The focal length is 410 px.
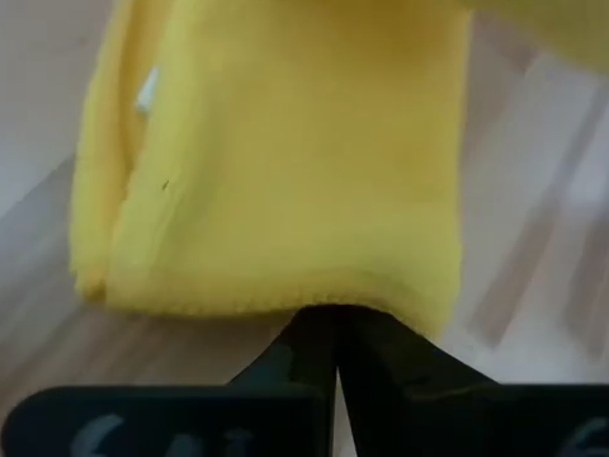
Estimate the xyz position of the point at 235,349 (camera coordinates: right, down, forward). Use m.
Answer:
(-0.018, 0.031, 0.105)

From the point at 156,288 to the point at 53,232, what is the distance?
0.088ft

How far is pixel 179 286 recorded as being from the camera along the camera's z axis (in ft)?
0.32

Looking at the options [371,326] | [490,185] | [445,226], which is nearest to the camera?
[371,326]

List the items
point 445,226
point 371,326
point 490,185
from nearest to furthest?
point 371,326 < point 445,226 < point 490,185

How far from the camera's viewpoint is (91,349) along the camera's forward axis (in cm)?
9.2

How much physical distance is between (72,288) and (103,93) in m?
0.05

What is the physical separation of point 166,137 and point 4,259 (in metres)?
0.04

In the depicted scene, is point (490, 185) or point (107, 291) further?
point (490, 185)

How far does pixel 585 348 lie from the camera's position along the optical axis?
0.15 metres

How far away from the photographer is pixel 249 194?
10.5 cm

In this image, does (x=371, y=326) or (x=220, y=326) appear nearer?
(x=371, y=326)

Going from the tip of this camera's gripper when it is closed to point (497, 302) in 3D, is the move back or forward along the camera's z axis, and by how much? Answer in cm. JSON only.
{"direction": "forward", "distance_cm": 3.1}

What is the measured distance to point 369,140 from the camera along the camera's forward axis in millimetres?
123

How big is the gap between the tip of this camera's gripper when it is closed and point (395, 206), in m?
0.03

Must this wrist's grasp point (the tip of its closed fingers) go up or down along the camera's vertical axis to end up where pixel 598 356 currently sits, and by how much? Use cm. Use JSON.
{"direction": "down", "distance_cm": 2.8}

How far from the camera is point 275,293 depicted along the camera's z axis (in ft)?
0.33

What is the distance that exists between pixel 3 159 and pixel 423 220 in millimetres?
109

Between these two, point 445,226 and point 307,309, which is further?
point 445,226

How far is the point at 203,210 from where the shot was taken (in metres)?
0.10

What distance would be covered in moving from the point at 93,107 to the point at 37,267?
4.0 centimetres

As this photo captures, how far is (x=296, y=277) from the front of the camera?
0.10 m

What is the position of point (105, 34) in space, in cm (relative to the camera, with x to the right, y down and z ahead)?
(-5.1, -5.0, 10.5)

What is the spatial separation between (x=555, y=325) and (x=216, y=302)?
124mm

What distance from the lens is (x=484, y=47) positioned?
0.16 m

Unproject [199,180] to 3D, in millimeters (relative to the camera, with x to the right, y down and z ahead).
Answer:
(-26, -12, 100)

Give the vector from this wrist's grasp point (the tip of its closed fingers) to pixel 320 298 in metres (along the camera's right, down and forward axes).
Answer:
(-0.003, -0.003, -0.008)
